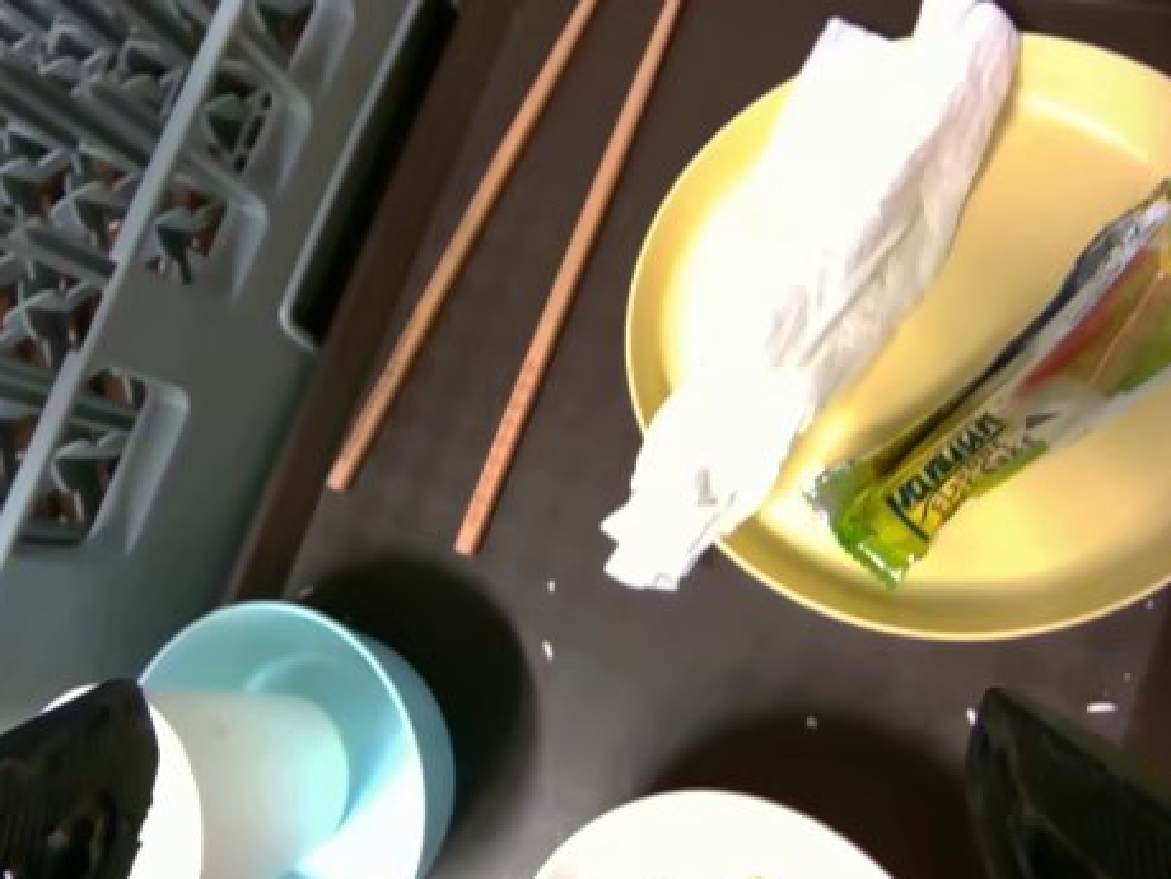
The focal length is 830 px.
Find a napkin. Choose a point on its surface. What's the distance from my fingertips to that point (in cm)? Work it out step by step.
Where the fingertips would meet: pixel (548, 758), depth: about 9.5 cm
Napkin: pixel (826, 253), depth: about 24.3 cm
Forward = object depth - fingertip depth = 24.3 - 9.5 = 14.8 cm
Right of the fingertips: about 8.1 cm
Down from the fingertips: about -9.4 cm
Straight-line distance = sqrt(forward^2 + right^2 + down^2) = sqrt(14.8^2 + 8.1^2 + (-9.4)^2) = 19.3 cm
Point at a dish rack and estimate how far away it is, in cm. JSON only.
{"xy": [52, 169], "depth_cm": 39.1}
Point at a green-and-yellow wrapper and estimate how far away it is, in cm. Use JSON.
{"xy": [1159, 294], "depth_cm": 23.0}
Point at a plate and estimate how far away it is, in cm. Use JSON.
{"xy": [1121, 510], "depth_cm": 23.1}
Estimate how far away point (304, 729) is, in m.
0.268
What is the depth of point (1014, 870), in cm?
8.6
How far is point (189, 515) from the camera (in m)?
0.296
